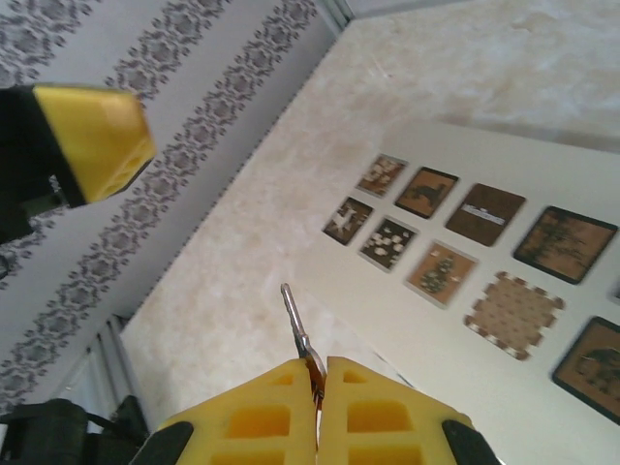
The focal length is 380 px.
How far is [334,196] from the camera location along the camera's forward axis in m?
0.49

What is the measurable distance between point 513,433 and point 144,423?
455mm

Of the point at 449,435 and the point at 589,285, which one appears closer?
the point at 449,435

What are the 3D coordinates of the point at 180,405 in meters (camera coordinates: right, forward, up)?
(-0.159, 0.464, -0.207)

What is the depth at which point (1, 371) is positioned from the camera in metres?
0.63

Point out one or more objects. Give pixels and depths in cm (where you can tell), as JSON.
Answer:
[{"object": "counter", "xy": [242, 242], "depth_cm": 56.1}, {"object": "key", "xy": [292, 312]}]

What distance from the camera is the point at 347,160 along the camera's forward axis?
0.51m

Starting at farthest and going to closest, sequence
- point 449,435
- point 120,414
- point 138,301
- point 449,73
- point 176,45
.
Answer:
point 138,301 > point 176,45 > point 120,414 > point 449,73 > point 449,435

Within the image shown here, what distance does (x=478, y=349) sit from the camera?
0.21 meters

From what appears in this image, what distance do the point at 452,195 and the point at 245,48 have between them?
1.864 feet

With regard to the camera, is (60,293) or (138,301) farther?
(138,301)

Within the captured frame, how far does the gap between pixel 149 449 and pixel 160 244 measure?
703 mm

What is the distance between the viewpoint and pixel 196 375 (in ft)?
1.56

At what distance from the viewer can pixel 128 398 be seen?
52.2 cm

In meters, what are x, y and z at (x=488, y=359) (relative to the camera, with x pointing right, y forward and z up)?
(0.096, 0.204, -0.067)

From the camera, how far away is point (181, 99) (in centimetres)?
65.7

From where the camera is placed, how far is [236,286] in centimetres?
51.6

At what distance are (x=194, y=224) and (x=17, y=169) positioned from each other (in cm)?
55.8
